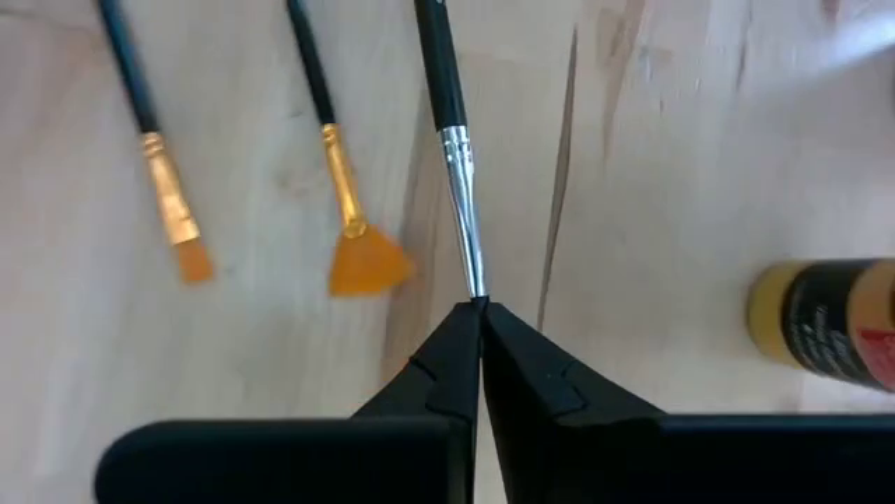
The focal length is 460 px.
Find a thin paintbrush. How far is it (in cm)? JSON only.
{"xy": [182, 226], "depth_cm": 12.5}
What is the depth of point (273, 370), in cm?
12.7
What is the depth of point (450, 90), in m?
0.108
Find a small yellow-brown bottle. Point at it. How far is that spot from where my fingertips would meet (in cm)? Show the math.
Where the fingertips would meet: at (489, 326), depth ≈ 10.9 cm
Small yellow-brown bottle: at (821, 328), depth ≈ 11.6 cm
Ahead = object depth − fingertip depth = 11.6 − 10.9 = 0.7 cm
Right of the fingertips ≈ 8.6 cm
Down from the fingertips ≈ 0.2 cm
Straight-line distance = √(ahead² + right² + down²) = √(0.7² + 8.6² + 0.2²) = 8.6 cm
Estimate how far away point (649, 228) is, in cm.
13.9
